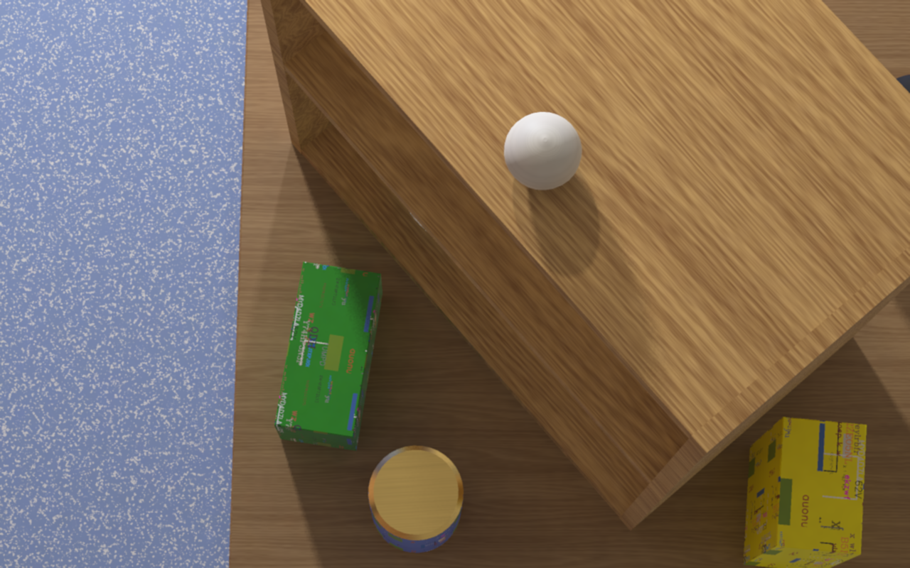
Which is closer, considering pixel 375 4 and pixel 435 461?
pixel 375 4

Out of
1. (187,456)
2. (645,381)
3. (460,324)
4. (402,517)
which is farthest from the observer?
(187,456)

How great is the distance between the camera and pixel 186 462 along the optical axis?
228.9 cm

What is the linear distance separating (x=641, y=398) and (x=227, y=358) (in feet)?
3.160

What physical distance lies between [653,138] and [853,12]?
57.1 cm

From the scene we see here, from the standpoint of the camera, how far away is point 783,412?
1.676 m

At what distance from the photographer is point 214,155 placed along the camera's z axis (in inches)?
93.38

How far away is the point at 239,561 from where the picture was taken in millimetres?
1641

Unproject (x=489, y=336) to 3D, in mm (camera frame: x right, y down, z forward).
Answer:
(29, 44, 1673)

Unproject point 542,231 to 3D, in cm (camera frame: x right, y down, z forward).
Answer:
(5.4, -3.3, 124.0)

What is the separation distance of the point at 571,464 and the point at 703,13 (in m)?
0.510

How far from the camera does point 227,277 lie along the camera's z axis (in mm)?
2338

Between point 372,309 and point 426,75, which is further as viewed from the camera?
point 372,309

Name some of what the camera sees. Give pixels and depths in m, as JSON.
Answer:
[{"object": "box", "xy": [805, 494], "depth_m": 1.504}, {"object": "can", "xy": [416, 498], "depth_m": 1.545}]

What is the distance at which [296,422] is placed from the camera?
1.592 m

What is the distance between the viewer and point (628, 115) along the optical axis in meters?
1.258

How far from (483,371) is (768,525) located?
11.20 inches

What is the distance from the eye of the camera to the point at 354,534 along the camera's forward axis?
1.648 m
